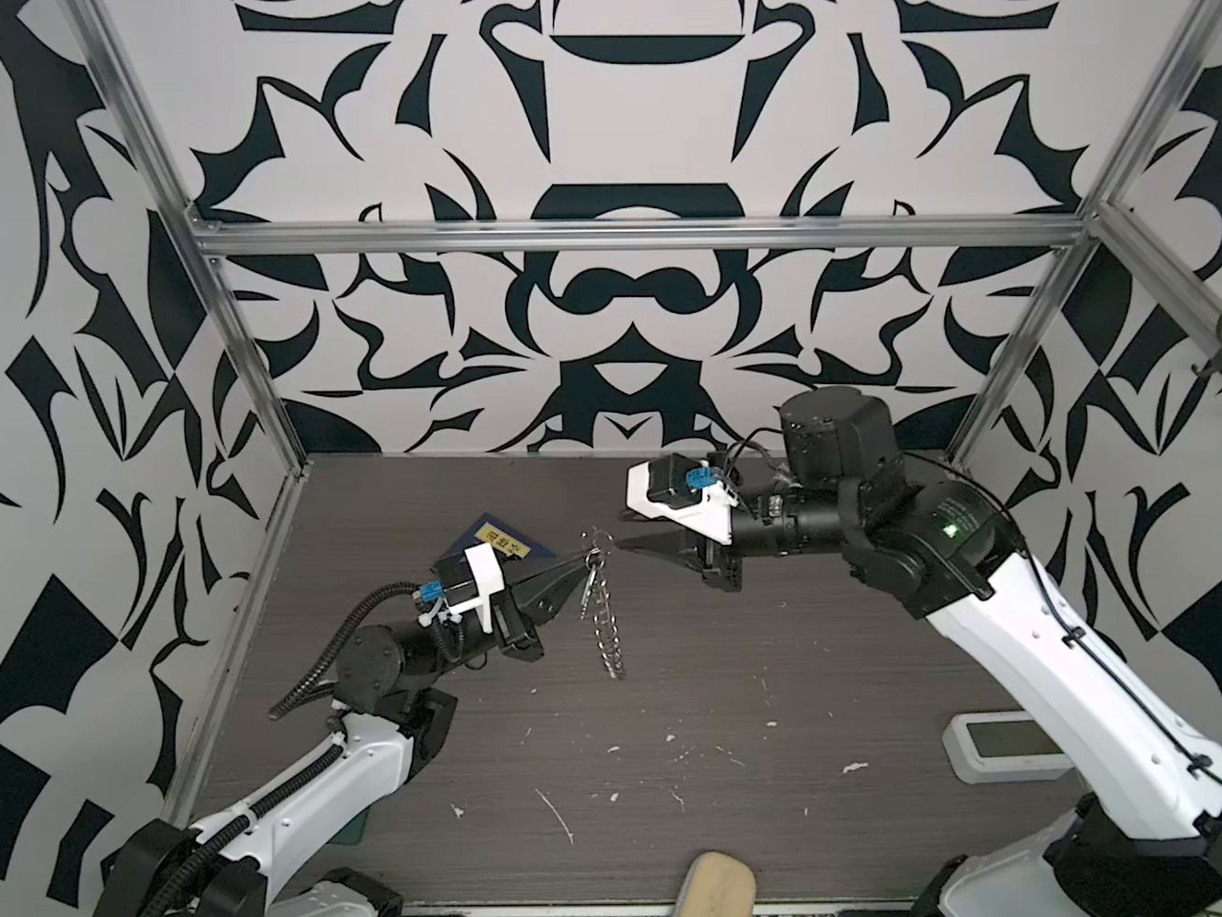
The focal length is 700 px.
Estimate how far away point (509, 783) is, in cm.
87.8
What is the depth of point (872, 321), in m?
1.077
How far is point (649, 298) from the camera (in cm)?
104.6
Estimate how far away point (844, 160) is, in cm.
88.6
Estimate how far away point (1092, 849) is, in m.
0.461
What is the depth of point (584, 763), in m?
0.896
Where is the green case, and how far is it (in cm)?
(351, 835), 82.6 cm
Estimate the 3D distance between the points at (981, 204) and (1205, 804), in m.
0.816
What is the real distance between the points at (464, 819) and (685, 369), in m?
0.737
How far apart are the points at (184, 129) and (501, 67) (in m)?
0.399
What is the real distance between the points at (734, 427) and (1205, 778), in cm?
89.9
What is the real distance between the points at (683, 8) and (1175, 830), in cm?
85.8
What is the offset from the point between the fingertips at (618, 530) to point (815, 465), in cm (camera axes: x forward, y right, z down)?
-12.4, 13.1, -4.5
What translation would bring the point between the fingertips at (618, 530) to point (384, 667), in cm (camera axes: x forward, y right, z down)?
-5.7, -18.3, 10.6
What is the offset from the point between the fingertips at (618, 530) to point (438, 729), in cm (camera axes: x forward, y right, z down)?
2.3, -16.0, 17.7
